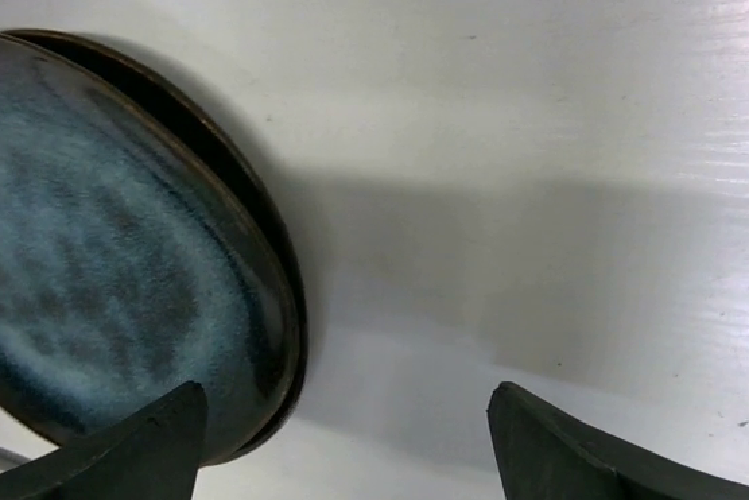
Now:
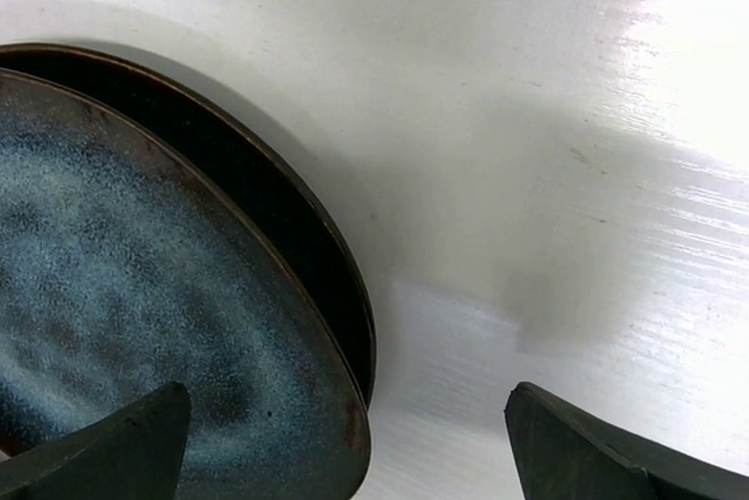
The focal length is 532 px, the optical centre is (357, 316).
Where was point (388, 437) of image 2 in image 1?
[356, 360]
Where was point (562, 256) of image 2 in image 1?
[444, 90]
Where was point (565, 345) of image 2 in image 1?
[484, 194]
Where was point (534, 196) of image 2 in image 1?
[393, 33]
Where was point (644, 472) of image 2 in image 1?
on the gripper
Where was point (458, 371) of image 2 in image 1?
[394, 260]
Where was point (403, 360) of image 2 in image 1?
[340, 265]
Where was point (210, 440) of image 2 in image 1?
hidden
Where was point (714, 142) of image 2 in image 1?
out of view
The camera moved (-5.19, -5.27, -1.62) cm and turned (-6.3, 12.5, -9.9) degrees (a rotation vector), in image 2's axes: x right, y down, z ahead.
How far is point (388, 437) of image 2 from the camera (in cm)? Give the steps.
Match in image 1: (356, 360)
Lens distortion: small
Without the rotation = (356, 360) rotated by (6.3, -12.5, 9.9) degrees = (236, 291)
Shift in x = 236 − 388 = -152 px
Pixels from centre = 236 − 357 = -121 px
Depth = (focal length × move right − pixels from centre × move ahead) ÷ shift = (532 × (-5.19) − (-121) × (-1.62)) ÷ (-152) = (-2761.08 − 196.02) ÷ (-152) = -2957.1 ÷ (-152) = 19.5 cm
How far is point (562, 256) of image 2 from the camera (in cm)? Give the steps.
Match in image 1: (444, 90)
Lens distortion: small
Without the rotation = (444, 90) rotated by (6.3, -12.5, 9.9) degrees = (373, 32)
Shift in y = 32 − 256 = -224 px
Pixels from centre = 32 − 316 = -284 px
Depth = (focal length × move down − pixels from centre × move ahead) ÷ shift = (532 × (-5.27) − (-284) × (-1.62)) ÷ (-224) = (-2803.64 − 460.08) ÷ (-224) = -3263.72 ÷ (-224) = 14.6 cm
